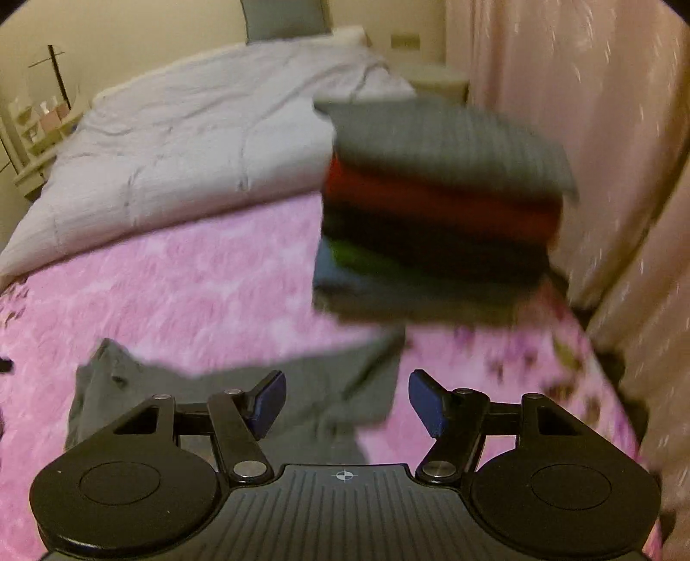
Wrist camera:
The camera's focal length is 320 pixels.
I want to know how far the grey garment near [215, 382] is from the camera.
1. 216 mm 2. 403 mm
2
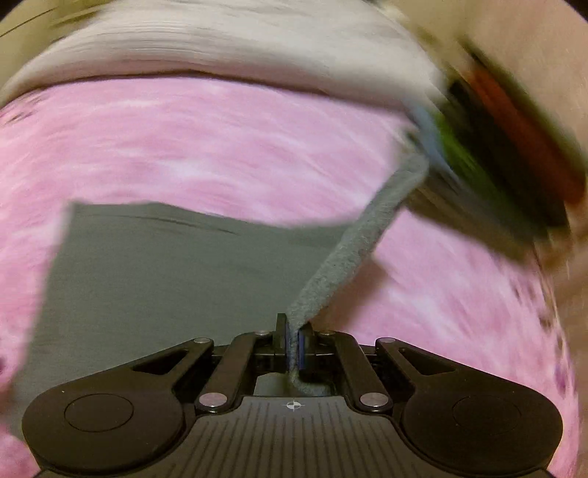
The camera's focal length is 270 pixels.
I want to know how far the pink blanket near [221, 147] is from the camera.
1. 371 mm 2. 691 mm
1
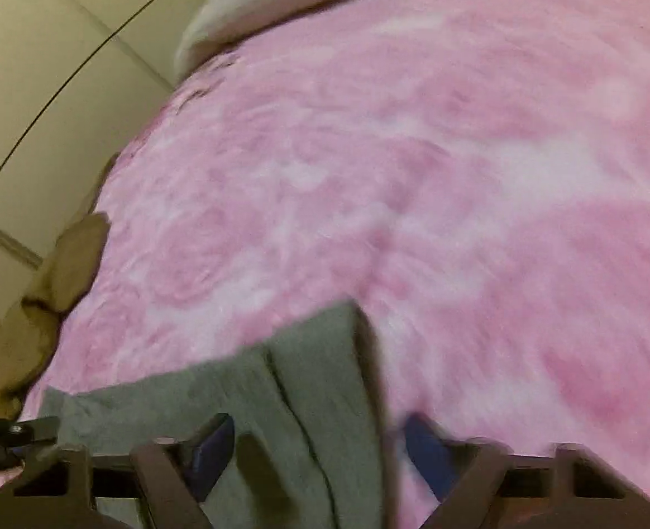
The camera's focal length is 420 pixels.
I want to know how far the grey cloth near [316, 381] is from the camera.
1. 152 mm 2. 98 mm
1
